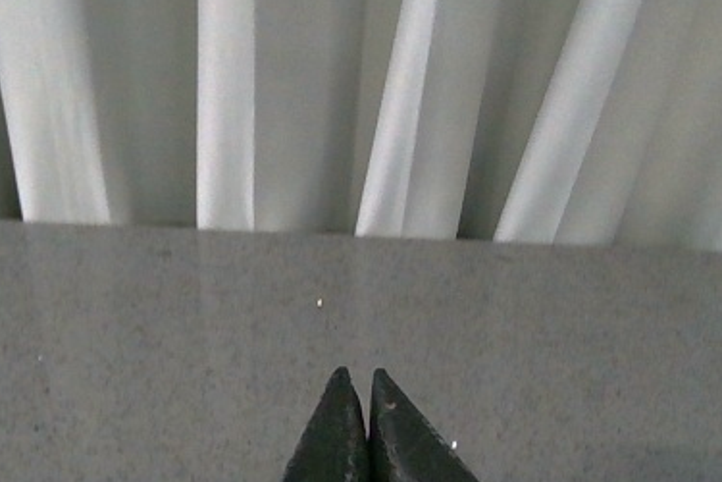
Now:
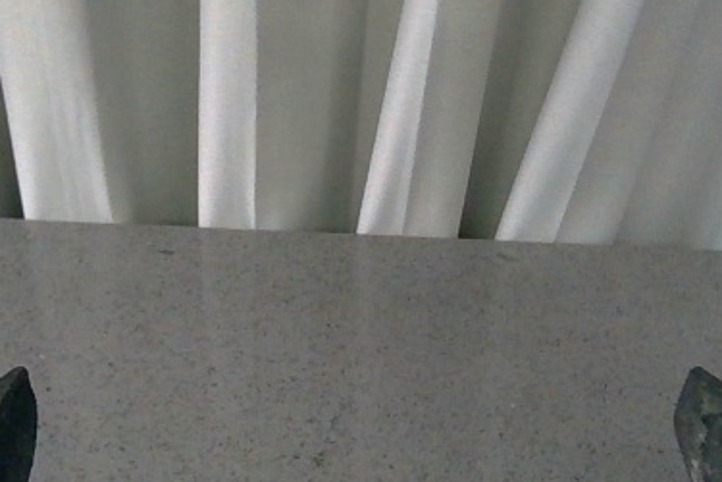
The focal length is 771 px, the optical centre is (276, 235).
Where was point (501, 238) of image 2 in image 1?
[500, 239]
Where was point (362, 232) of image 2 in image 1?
[361, 233]
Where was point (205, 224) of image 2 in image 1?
[203, 226]
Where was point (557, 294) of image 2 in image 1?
[556, 294]
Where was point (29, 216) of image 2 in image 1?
[28, 218]
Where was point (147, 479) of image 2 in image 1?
[145, 480]
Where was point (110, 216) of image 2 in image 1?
[108, 218]
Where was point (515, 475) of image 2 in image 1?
[513, 476]
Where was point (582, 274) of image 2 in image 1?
[581, 275]
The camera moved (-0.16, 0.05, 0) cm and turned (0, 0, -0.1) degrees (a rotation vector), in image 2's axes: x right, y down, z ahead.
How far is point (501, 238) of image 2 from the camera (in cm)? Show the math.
In image 1: (500, 239)
Lens distortion: small
Corrected for the turn = (500, 239) rotated by (0, 0, 0.1) degrees = (500, 239)
Shift in x = 500 − 501 = -1 px, too small to triangulate
Estimated depth ≈ 65.6 cm
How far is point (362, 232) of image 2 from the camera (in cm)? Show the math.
In image 1: (361, 233)
Lens distortion: small
Corrected for the turn = (361, 233) rotated by (0, 0, 0.1) degrees = (361, 233)
Shift in x = 361 − 362 = -1 px, too small to triangulate
Estimated depth ≈ 66.0 cm
